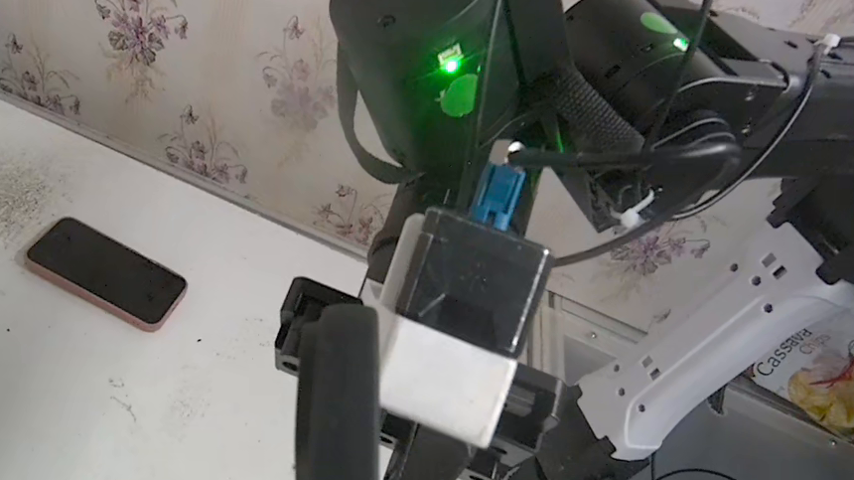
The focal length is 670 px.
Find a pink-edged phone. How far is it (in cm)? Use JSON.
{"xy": [107, 273], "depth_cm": 66.9}
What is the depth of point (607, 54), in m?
0.26
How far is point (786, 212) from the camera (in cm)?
43.4
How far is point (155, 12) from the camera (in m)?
0.79
